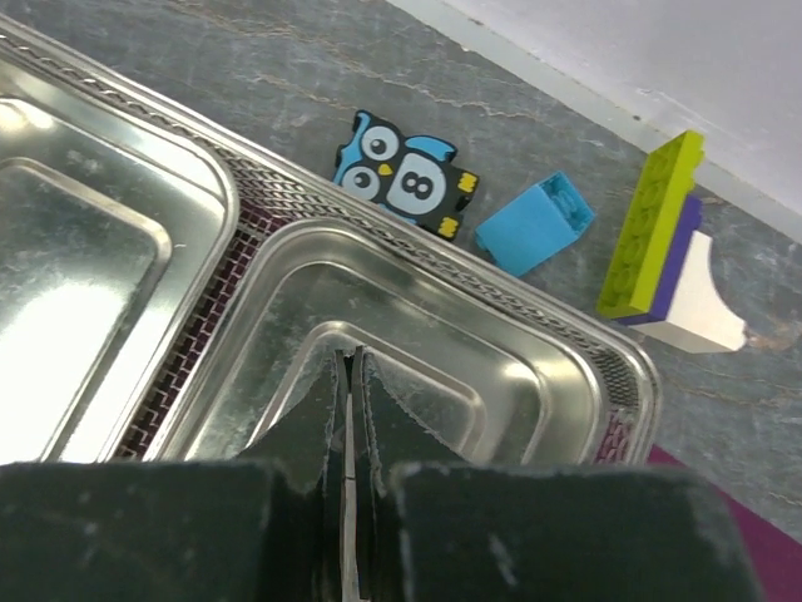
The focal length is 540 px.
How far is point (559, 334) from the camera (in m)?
0.223
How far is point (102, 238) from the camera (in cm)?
25.6
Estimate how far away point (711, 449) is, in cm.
27.8
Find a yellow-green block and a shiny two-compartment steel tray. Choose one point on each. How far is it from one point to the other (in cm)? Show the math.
Yellow-green block: pixel (627, 297), depth: about 25.9 cm
Shiny two-compartment steel tray: pixel (33, 220), depth: about 25.4 cm
Gap in the image plane: about 28.5 cm
Depth gap = 25.9 - 25.4 = 0.5 cm
Straight-line distance = sqrt(gap in the image plane^2 + depth gap^2) = sqrt(28.5^2 + 0.5^2) = 28.5 cm
